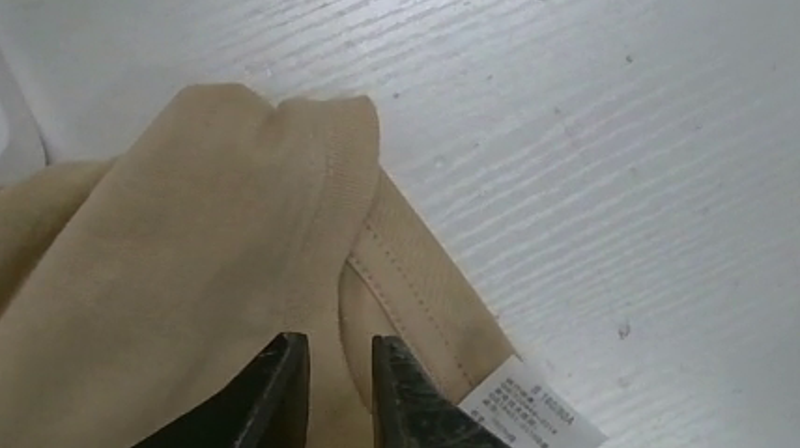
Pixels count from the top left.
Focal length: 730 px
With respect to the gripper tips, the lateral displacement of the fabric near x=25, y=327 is 0.063 m left.
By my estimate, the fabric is 0.148 m from the camera.
